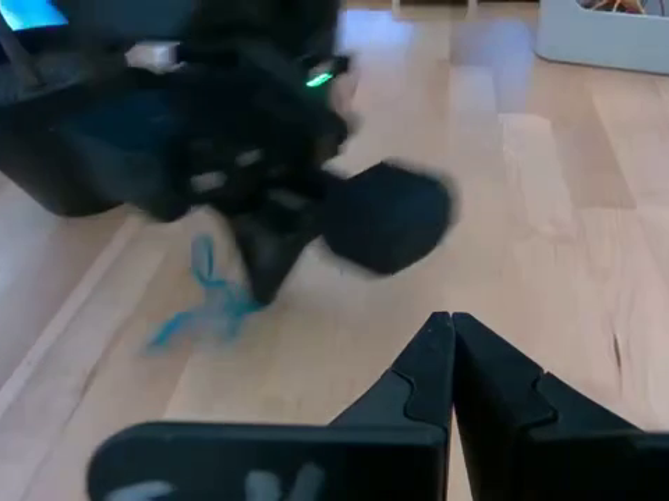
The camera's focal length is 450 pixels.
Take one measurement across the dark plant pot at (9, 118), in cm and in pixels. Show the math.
True span ≈ 13.0 cm
Edges: (40, 28), (40, 203)
Span in pixels = 203 − 28 = 175 px
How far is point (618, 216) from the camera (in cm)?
32.6
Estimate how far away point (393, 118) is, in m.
0.420
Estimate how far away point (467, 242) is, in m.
0.309
